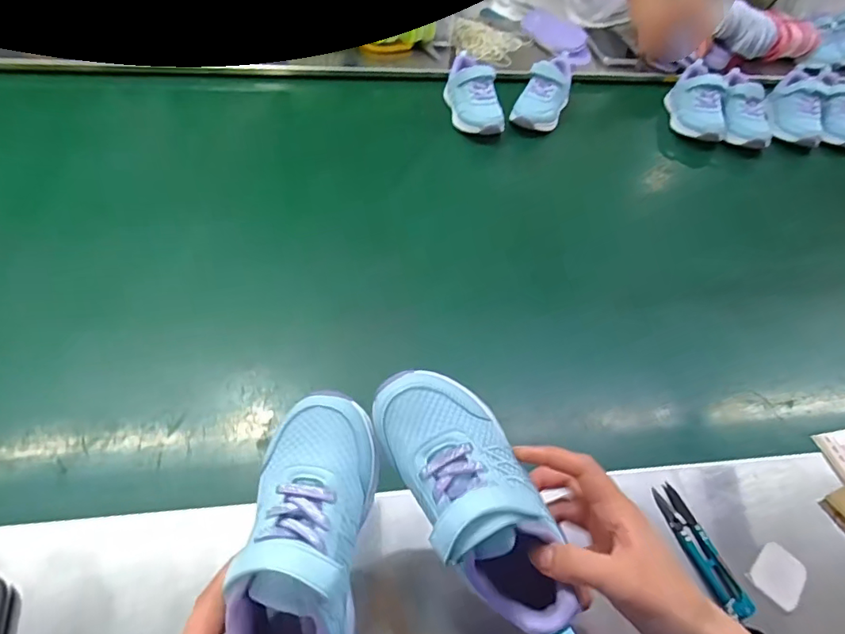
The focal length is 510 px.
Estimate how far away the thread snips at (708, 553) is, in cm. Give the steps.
Opposite edges: (654, 487), (743, 621)
Physical size across the view ~ 13.5 cm
Size in the image = sqrt((743 - 654)**2 + (621 - 487)**2) = 161 px
Distance = focal length * physical size / size in the image = 510 * 13.5 / 161 = 42.8 cm
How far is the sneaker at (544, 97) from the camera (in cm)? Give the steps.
Opposite edges: (564, 53), (528, 130)
Physical size across the view ~ 14.9 cm
Size in the image = sqrt((564 - 528)**2 + (130 - 53)**2) = 85 px
Distance = focal length * physical size / size in the image = 510 * 14.9 / 85 = 89.4 cm
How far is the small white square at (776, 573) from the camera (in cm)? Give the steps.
Opposite edges: (756, 557), (801, 594)
Physical size across the view ~ 4.8 cm
Size in the image = sqrt((801 - 756)**2 + (594 - 557)**2) = 58 px
Distance = focal length * physical size / size in the image = 510 * 4.8 / 58 = 42.2 cm
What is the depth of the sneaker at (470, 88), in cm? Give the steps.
Opposite edges: (463, 51), (480, 135)
Physical size across the view ~ 14.8 cm
Size in the image = sqrt((480 - 463)**2 + (135 - 51)**2) = 86 px
Distance = focal length * physical size / size in the image = 510 * 14.8 / 86 = 87.8 cm
